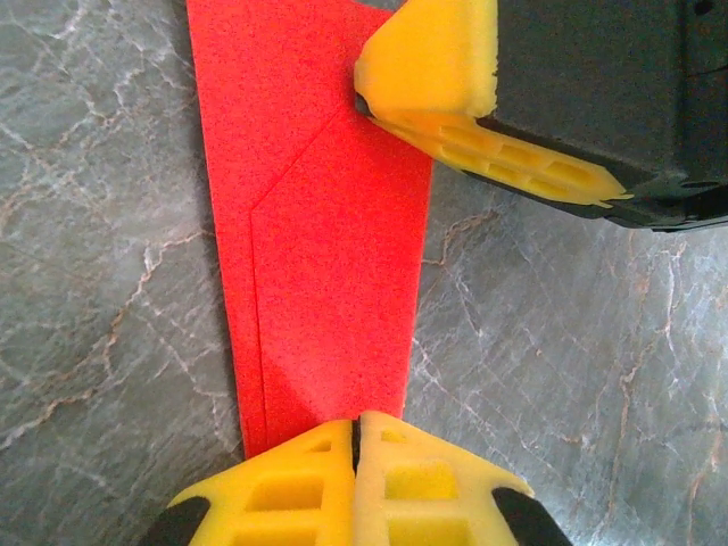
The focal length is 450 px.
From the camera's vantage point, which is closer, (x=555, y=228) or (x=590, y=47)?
(x=590, y=47)

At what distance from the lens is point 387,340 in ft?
0.35

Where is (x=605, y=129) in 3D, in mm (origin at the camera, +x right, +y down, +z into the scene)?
(43, -25, 78)

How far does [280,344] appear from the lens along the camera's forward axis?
91 millimetres

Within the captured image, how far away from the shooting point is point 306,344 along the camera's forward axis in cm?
9.4

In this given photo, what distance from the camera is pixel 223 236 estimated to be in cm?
8.7

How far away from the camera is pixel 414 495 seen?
74mm

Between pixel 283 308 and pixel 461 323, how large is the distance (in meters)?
0.05

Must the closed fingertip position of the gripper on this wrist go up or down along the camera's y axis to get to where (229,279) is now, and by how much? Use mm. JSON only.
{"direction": "up", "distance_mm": 34}

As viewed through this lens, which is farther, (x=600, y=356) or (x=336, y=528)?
(x=600, y=356)

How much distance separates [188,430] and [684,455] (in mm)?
205

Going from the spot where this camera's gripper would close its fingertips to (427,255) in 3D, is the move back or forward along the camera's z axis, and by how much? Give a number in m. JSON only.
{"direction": "forward", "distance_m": 0.025}

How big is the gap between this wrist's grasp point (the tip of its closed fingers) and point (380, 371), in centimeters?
1.7

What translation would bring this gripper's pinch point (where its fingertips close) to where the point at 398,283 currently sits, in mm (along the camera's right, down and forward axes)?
(9, -32, 18)

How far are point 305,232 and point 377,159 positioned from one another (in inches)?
1.14

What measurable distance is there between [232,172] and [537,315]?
0.10m

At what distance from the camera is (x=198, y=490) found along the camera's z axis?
6.5cm

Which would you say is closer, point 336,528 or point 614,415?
point 336,528

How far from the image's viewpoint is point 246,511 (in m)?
0.06

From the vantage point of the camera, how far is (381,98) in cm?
9.9

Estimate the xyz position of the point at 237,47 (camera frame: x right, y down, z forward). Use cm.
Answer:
(-2.6, -4.8, 9.4)

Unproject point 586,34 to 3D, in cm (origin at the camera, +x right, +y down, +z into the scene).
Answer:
(4.0, -4.2, 7.9)

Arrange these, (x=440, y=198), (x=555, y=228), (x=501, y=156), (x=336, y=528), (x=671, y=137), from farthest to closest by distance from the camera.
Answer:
(x=555, y=228) > (x=440, y=198) > (x=501, y=156) > (x=671, y=137) > (x=336, y=528)

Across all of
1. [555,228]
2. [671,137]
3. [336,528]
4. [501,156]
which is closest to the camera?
[336,528]

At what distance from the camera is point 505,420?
127 millimetres

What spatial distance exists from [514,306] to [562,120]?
70mm

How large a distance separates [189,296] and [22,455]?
0.112ft
